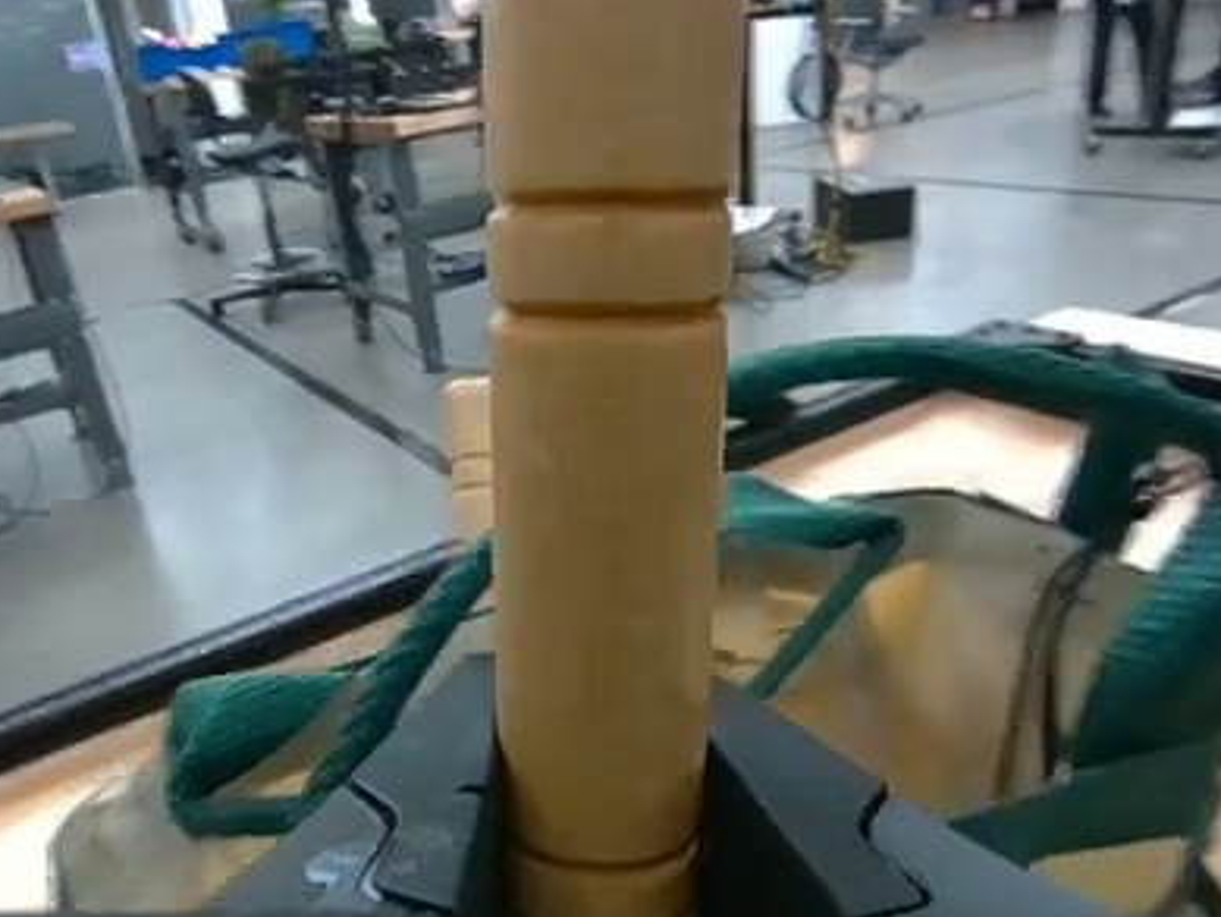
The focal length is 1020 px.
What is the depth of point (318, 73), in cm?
378.2
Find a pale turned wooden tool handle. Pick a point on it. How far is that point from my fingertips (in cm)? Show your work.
Where the fingertips would meet: pixel (578, 724), depth ≈ 11.0 cm
Pale turned wooden tool handle: pixel (613, 45), depth ≈ 6.6 cm
Forward = object depth - fingertip depth = 6.6 - 11.0 = -4.4 cm
Right of the fingertips ≈ -0.2 cm
Down from the fingertips ≈ -5.2 cm
Straight-line distance = √(forward² + right² + down²) = √((-4.4)² + (-0.2)² + (-5.2)²) = 6.8 cm
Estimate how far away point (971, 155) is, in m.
5.18
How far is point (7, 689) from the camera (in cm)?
212.9
